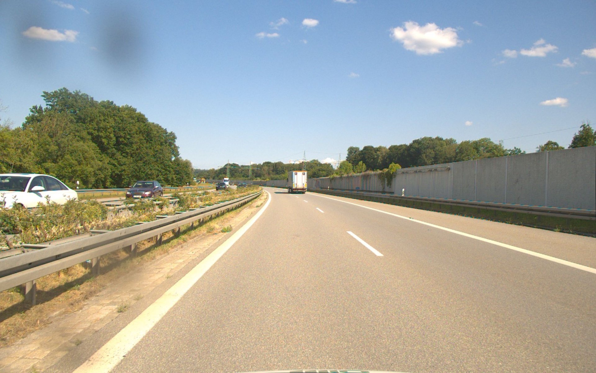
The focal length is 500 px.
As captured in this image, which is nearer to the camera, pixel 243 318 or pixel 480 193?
pixel 243 318

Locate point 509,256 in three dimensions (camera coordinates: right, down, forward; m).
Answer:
(4.54, 1.52, 11.02)

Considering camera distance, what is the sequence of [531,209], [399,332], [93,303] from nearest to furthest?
[399,332] → [93,303] → [531,209]

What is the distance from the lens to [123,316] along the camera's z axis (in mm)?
5854

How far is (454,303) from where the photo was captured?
21.5 feet

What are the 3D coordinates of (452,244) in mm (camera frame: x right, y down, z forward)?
(3904, 1522, 13072)

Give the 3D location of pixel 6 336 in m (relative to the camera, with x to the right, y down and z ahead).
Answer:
(-2.89, 1.42, 4.89)

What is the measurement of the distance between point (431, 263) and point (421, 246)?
3.18 metres

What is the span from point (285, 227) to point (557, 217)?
10974 mm

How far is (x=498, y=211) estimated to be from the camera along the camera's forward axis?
82.4 ft

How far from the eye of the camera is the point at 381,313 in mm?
6098

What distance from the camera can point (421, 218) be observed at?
2286 cm

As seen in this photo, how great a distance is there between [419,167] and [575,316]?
37230 mm

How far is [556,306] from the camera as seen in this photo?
6.44 meters

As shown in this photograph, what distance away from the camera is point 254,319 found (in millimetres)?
5793

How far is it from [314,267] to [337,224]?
9.96 metres

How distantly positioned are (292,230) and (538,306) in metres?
11.0

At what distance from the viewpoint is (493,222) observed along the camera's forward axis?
2089 cm

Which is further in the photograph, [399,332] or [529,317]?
[529,317]

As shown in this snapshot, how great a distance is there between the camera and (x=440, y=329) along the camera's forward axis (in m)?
5.35

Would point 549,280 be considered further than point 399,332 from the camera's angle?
Yes

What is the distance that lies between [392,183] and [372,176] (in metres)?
9.42

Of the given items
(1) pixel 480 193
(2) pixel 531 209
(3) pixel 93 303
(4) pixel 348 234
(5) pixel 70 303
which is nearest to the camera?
(5) pixel 70 303
